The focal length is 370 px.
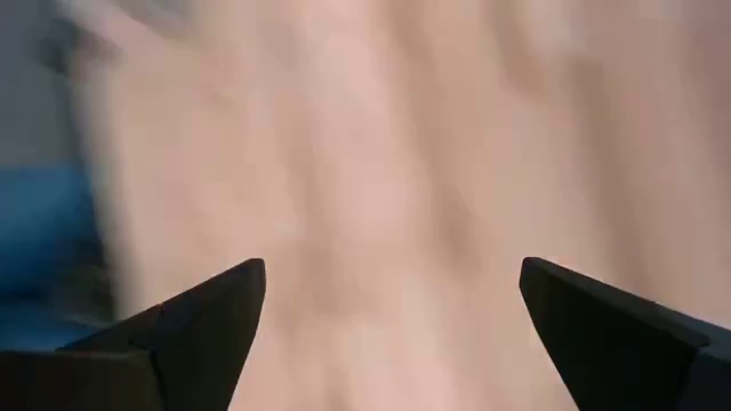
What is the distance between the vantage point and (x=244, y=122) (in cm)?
35.9

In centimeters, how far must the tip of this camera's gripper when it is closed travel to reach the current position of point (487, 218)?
22.9

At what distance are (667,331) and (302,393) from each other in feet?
1.09

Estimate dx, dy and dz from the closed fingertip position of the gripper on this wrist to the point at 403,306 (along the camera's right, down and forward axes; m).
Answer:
(0.026, 0.068, 0.217)

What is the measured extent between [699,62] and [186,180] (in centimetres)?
46.0

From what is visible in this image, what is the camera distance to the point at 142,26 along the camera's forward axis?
0.38 m

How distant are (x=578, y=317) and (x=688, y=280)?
0.967 ft

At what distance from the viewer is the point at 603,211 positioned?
0.30m

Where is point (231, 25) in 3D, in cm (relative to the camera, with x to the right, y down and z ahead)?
(-13.0, -18.2, 36.5)

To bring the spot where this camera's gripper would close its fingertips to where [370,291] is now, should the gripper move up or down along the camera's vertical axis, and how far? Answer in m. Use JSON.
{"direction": "down", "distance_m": 0.056}

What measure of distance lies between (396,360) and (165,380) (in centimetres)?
29.1

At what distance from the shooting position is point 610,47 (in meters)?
0.30

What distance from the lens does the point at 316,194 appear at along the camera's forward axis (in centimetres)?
34.3

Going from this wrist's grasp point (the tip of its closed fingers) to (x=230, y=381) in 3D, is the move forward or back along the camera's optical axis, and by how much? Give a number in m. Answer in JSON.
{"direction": "back", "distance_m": 0.025}

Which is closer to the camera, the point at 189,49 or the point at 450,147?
the point at 450,147

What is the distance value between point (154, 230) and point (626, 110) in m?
0.45

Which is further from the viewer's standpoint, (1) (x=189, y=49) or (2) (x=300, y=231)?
(1) (x=189, y=49)

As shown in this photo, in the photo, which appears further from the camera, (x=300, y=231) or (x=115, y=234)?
(x=115, y=234)

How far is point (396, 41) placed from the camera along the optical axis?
1.102 feet

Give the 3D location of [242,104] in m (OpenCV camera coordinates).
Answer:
(-0.117, -0.101, 0.360)

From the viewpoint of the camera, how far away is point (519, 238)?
0.31 metres

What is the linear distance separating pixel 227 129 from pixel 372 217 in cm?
16.8

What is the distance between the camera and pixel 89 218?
0.37 m

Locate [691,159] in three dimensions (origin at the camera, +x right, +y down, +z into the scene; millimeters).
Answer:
(263, -39, 291)

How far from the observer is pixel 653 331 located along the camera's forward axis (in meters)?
0.06
